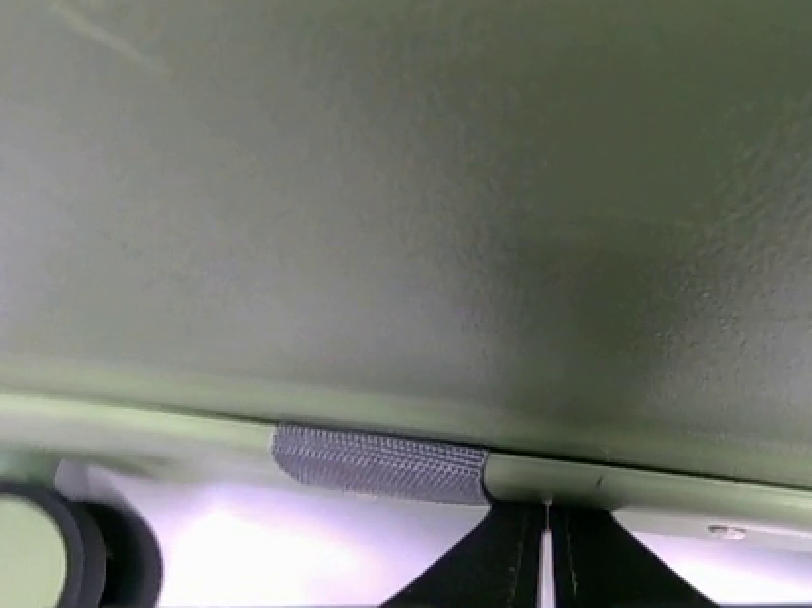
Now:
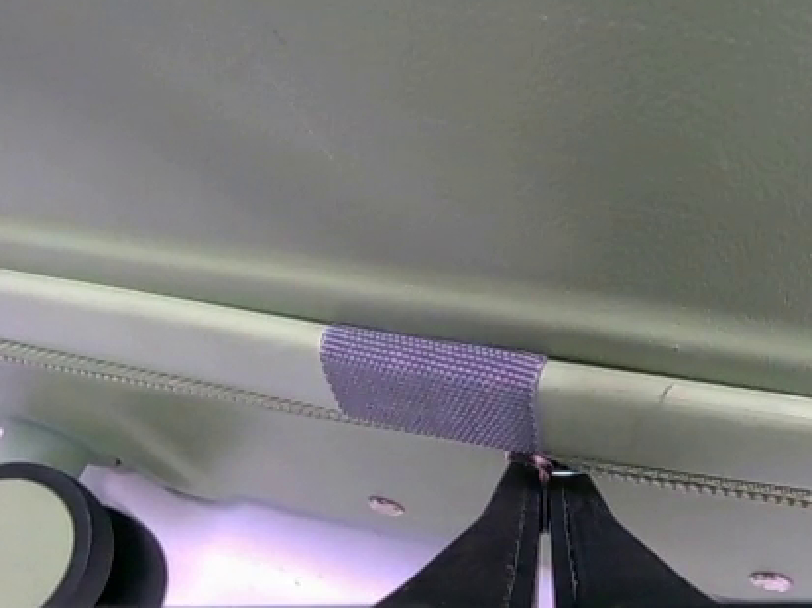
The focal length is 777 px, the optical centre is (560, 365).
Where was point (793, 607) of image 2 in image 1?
on the gripper
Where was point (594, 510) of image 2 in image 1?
on the gripper
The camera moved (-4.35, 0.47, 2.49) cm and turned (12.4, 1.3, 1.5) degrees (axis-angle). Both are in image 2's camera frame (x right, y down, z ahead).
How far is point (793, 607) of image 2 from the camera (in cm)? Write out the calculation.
In image 1: it moves with the camera, so can't triangulate
Estimated depth ≈ 3.5 cm
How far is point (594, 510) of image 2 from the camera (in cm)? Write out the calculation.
In image 1: it moves with the camera, so can't triangulate
Estimated depth ≈ 11.4 cm
